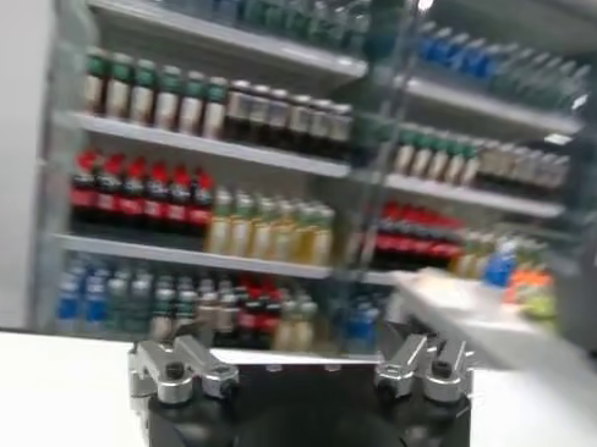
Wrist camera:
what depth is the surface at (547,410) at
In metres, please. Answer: 0.66 metres.
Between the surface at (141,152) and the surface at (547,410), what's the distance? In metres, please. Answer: 1.38 metres.
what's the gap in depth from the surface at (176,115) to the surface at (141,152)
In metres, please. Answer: 0.24 metres.
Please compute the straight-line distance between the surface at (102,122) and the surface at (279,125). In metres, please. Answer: 0.54 metres.
